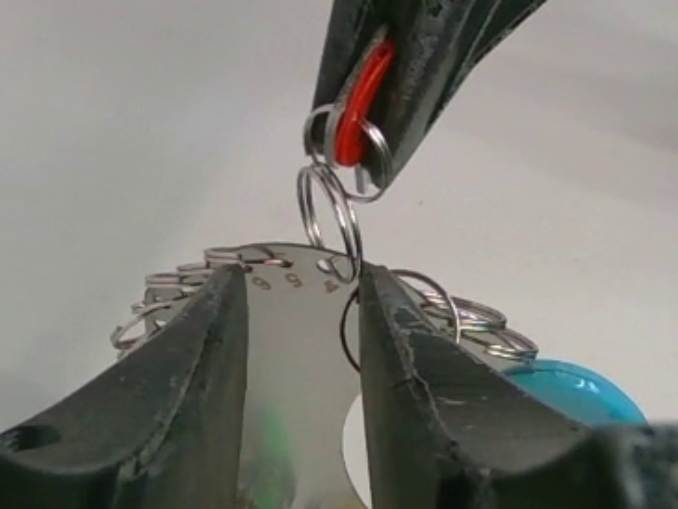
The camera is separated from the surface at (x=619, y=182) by forty-one centimetres.
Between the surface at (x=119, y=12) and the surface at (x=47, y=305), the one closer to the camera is the surface at (x=47, y=305).
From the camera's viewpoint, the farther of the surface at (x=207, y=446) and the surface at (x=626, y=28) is the surface at (x=626, y=28).
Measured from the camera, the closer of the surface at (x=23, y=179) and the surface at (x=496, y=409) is the surface at (x=496, y=409).
